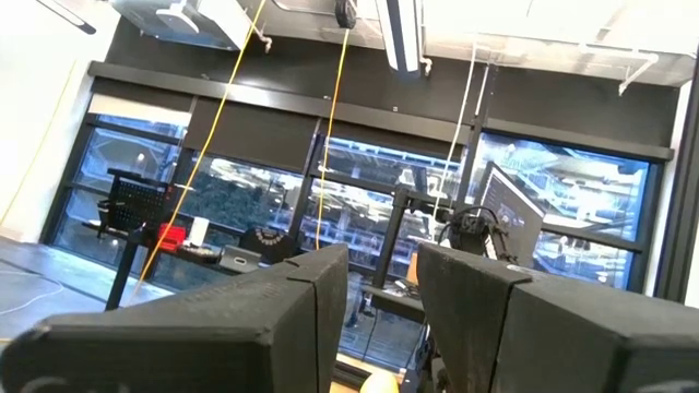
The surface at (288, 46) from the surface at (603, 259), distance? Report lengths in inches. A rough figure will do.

about 133 in

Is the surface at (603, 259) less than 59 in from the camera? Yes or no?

no

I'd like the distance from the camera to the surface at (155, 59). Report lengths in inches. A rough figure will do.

about 146 in

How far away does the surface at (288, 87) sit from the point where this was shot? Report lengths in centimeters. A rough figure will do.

about 342 cm

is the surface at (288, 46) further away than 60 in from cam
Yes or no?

yes

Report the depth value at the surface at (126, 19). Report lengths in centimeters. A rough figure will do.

about 374 cm

